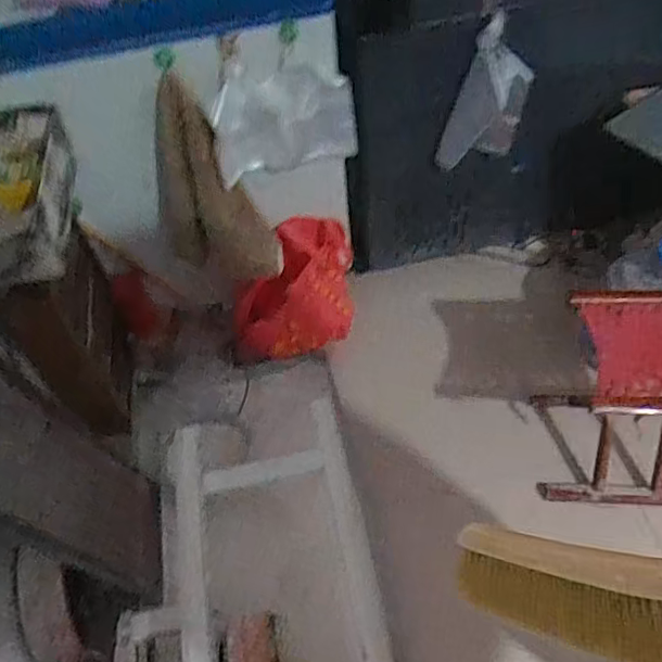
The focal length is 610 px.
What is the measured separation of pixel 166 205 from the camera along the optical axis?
1328 mm

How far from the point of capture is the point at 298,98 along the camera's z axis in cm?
119.4

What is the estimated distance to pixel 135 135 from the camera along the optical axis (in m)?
1.197

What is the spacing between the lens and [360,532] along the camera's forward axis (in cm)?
133.1

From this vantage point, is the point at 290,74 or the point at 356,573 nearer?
the point at 290,74

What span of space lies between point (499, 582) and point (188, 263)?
3.534ft

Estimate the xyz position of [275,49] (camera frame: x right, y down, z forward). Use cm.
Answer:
(-10.2, -51.3, 110.4)

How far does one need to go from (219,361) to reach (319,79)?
70.1 centimetres

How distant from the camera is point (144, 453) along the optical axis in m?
1.481

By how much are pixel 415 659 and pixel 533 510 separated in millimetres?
424

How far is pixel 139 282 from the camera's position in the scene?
1.532m

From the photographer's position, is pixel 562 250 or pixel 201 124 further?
pixel 562 250

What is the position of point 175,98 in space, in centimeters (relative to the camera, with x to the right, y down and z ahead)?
(-29.2, -43.7, 113.7)

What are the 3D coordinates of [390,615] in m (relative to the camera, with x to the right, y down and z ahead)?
(0.122, 0.588, 1.252)

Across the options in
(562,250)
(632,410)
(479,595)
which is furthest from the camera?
(562,250)

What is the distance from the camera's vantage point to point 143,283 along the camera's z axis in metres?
1.536

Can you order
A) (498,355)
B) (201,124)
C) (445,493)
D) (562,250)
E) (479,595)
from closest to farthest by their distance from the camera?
(479,595) < (201,124) < (445,493) < (498,355) < (562,250)

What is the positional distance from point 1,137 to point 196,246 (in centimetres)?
45.0

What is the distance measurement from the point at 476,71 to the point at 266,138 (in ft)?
1.487

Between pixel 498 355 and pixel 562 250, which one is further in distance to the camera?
pixel 562 250

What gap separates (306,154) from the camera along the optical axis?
4.273 ft

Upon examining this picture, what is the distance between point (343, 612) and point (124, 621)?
0.429 m

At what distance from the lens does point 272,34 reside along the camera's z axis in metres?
1.080
